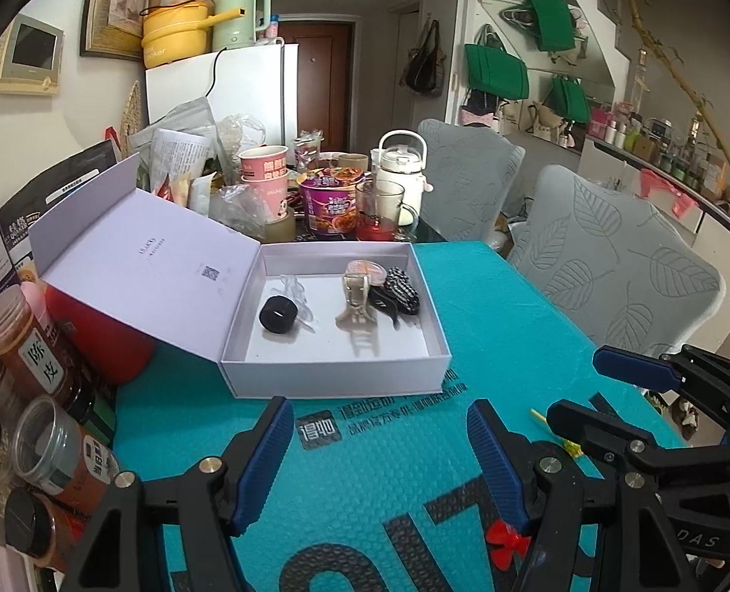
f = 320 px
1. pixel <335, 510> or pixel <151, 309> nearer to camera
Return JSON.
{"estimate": "pixel <335, 510>"}
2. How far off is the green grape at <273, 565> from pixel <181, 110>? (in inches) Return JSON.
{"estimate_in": null}
